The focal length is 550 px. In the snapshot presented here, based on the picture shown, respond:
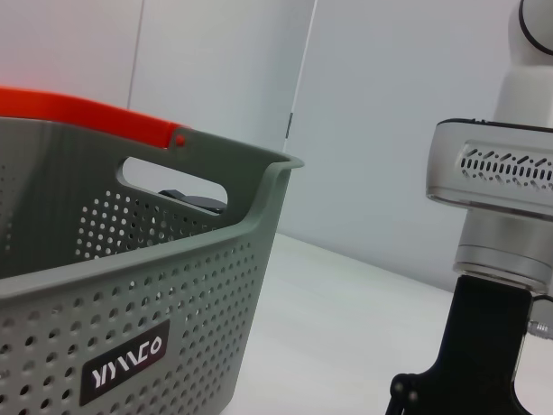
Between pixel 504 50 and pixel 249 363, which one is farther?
pixel 504 50

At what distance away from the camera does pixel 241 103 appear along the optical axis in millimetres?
784

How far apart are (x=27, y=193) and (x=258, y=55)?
16.59 inches

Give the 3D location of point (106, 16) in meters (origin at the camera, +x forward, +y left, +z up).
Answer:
(0.532, 0.163, 0.183)

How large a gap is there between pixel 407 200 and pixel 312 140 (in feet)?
0.606

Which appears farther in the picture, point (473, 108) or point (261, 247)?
point (473, 108)

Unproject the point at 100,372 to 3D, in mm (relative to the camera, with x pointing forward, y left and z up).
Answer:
(241, 77, -72)

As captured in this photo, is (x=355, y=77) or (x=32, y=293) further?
(x=355, y=77)

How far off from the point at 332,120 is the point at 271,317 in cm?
41.4

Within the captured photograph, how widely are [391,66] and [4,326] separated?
77.3 cm

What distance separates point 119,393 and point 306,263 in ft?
1.877

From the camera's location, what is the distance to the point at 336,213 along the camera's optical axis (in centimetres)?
92.1

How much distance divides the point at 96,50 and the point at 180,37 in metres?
0.129

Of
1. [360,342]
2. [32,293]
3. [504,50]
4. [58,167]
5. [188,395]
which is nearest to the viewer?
[32,293]

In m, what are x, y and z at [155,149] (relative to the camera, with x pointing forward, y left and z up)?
(0.467, 0.103, 0.050)

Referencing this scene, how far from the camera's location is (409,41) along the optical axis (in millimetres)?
851

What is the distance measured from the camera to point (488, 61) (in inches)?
32.10

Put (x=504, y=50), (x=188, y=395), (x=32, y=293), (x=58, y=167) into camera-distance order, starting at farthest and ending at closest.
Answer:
(x=504, y=50), (x=58, y=167), (x=188, y=395), (x=32, y=293)

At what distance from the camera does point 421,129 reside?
33.79 inches

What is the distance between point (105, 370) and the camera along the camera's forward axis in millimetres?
244

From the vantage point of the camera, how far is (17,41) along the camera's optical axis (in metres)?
0.455

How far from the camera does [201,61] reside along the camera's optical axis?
0.679 m

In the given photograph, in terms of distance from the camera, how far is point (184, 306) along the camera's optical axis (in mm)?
291
